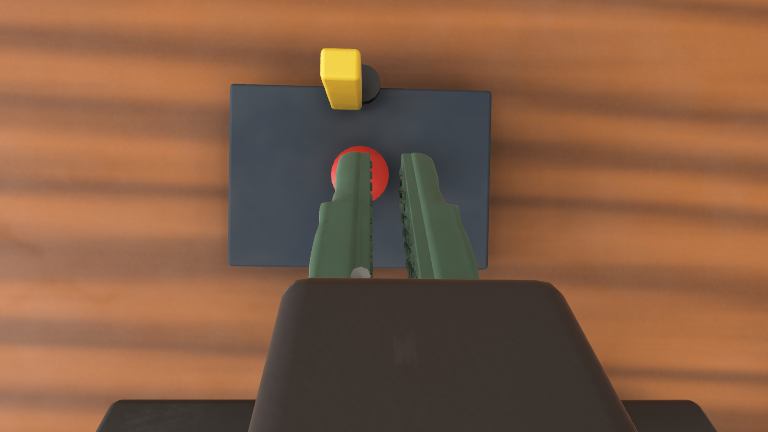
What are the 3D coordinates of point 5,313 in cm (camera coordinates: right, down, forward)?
(-21.5, 5.5, 26.2)

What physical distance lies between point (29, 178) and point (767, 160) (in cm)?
43.1

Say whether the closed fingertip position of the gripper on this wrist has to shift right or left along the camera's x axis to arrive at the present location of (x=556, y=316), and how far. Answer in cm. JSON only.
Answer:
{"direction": "right", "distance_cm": 1.7}

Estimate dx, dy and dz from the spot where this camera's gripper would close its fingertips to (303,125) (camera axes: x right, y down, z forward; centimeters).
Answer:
(-4.0, -2.9, 5.8)

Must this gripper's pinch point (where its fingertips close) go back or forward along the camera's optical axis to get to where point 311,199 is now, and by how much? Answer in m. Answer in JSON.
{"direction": "forward", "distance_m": 0.059}

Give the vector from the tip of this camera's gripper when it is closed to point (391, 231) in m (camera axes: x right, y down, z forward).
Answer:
(0.003, 0.023, 0.061)

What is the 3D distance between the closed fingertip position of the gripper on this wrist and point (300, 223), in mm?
75

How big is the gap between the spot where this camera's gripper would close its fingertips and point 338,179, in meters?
0.027

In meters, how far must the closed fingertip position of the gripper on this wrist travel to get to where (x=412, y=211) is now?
0.043

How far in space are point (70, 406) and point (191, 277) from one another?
0.101m

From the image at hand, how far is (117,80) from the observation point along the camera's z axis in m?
0.262

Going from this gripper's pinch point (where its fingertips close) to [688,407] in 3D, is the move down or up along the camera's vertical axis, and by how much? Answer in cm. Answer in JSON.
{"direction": "down", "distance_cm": 4.2}

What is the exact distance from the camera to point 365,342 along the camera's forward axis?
4.3 cm

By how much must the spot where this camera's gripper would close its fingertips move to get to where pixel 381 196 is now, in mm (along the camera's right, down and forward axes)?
(-2, 6, 60)

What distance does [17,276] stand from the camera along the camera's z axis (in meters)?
0.262

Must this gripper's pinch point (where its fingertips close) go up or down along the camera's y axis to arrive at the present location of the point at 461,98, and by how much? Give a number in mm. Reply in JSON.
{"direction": "up", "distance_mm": 43}

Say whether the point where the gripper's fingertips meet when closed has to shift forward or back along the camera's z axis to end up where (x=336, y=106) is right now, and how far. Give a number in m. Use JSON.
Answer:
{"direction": "forward", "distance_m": 0.050}

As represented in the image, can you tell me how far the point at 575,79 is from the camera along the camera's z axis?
271mm

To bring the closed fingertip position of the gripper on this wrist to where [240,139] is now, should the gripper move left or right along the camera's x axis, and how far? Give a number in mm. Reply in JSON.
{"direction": "left", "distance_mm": 71}

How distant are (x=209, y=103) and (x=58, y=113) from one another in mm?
85
